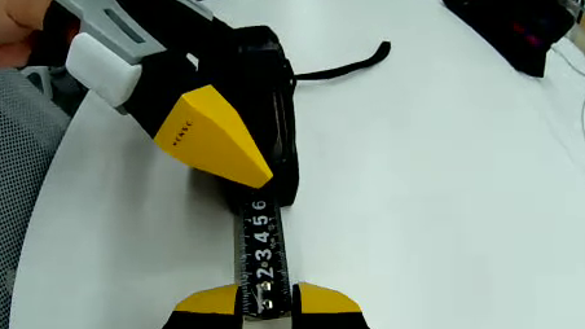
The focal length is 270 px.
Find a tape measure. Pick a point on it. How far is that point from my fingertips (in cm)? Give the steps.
Where the fingertips would meet: pixel (277, 273), depth ≈ 12.5 cm
Tape measure: pixel (260, 245), depth ≈ 12.2 cm
Ahead = object depth - fingertip depth = 12.2 - 12.5 = -0.3 cm
Right of the fingertips ≈ -0.8 cm
Down from the fingertips ≈ -1.6 cm
Distance = sqrt(ahead^2 + right^2 + down^2) = sqrt((-0.3)^2 + (-0.8)^2 + (-1.6)^2) = 1.8 cm
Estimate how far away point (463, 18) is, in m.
0.322
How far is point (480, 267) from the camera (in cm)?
12.1
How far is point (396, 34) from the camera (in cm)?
29.1
